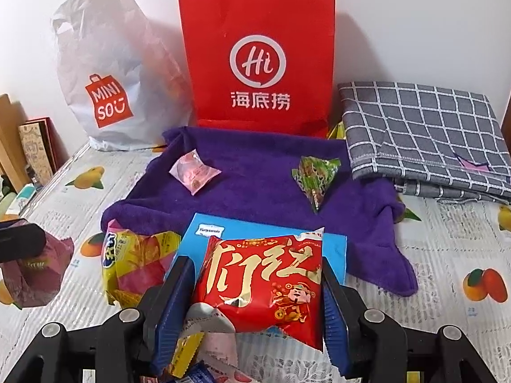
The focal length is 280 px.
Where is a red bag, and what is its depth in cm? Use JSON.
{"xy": [259, 47], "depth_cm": 35.7}
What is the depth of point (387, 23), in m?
0.394
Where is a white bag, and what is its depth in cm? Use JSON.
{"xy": [123, 87], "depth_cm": 39.9}
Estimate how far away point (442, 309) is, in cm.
22.8
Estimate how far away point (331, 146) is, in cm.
41.8
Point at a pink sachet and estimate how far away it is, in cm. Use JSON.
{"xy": [190, 171], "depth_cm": 38.9}
